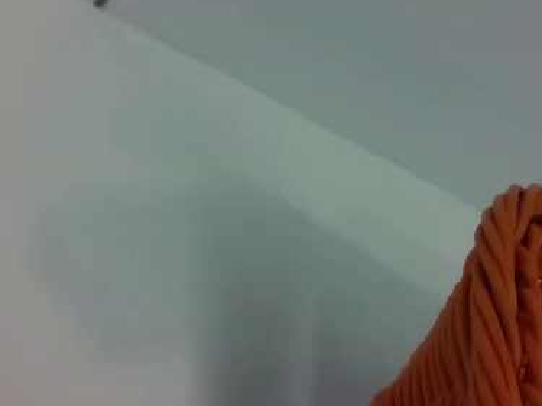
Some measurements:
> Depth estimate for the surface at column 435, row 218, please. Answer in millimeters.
About 467 mm
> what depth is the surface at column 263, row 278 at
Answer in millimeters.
About 336 mm
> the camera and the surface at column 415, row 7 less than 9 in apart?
No
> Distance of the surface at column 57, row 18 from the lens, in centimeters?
About 34.6 cm
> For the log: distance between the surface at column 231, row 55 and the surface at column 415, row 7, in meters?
About 0.086 m
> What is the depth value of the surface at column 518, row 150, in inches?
About 19.2 in
